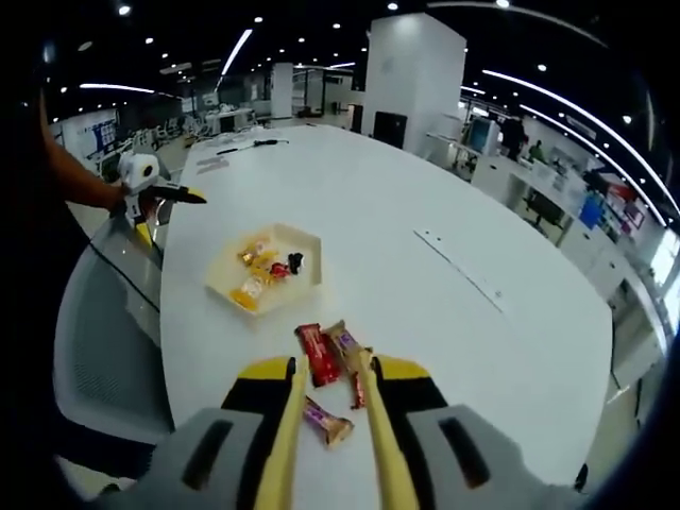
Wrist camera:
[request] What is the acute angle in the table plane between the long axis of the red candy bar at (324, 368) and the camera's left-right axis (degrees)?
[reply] 68°
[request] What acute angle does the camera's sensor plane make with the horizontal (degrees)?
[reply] 49°
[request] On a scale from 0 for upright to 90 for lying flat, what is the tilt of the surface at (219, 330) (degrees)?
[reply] 90°
